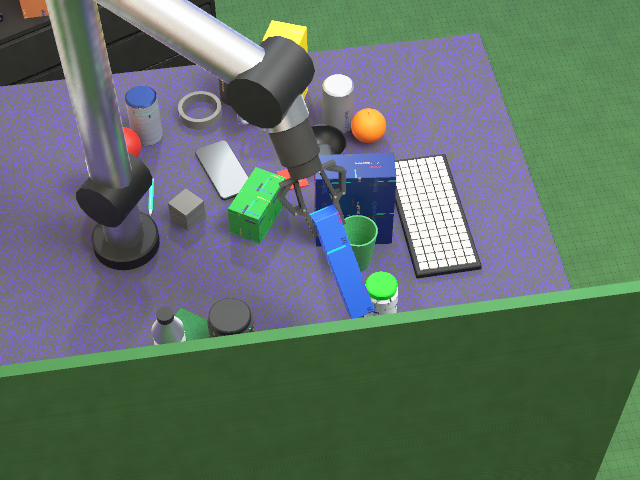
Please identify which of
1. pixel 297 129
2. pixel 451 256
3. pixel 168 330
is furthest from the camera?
pixel 451 256

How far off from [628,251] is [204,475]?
1.817 meters

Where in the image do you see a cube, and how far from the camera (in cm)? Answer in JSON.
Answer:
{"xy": [186, 209], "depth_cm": 229.9}

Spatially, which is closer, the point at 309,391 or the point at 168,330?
the point at 309,391

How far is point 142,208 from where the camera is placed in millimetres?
2367

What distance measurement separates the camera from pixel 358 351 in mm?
1772

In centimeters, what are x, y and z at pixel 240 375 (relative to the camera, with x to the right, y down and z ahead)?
(-12.2, 20.8, 177.3)

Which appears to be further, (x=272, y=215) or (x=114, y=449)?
(x=272, y=215)

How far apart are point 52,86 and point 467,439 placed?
1.226 m

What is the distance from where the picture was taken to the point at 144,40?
3186 millimetres

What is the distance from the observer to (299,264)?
7.472ft

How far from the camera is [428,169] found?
2.411 metres

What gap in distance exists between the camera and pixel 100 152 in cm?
203.8

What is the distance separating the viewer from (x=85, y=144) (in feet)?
6.678

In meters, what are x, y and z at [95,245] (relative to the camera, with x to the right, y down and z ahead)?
(-0.439, 0.011, 2.264)

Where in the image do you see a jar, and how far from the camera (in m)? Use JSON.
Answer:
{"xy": [382, 293], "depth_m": 2.113}

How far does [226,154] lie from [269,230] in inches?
8.71

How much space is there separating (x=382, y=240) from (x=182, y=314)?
1.405ft

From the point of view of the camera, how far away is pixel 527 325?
5.875 feet
